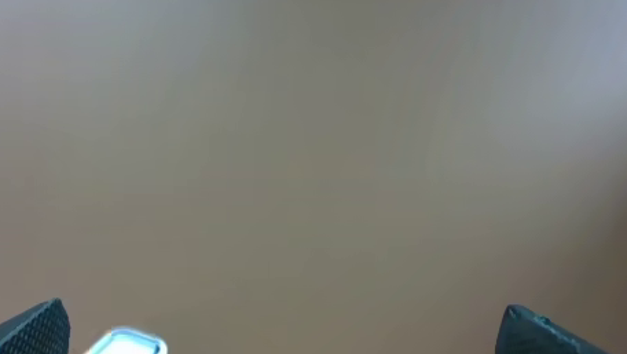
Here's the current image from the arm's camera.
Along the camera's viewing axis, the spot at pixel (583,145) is 604 mm out.
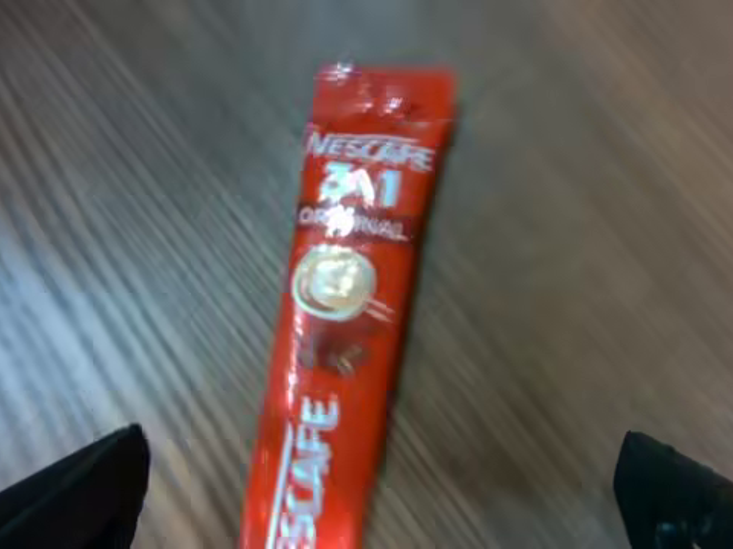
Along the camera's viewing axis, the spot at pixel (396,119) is 116 mm out.
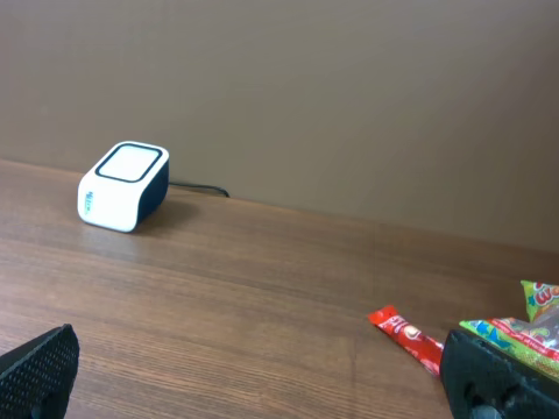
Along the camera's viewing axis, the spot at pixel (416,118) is 556 mm out.
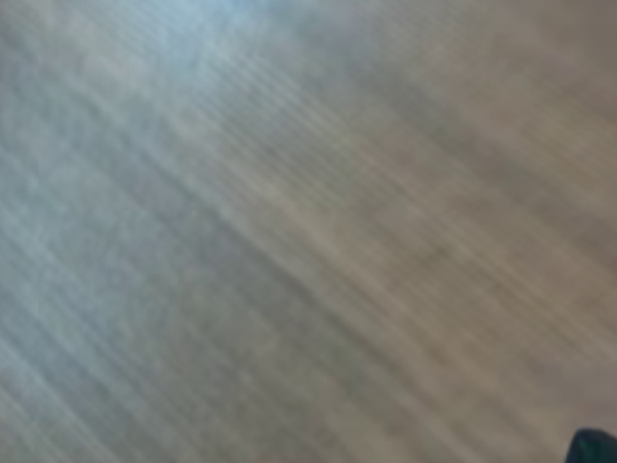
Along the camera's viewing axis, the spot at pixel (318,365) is 218 mm out.
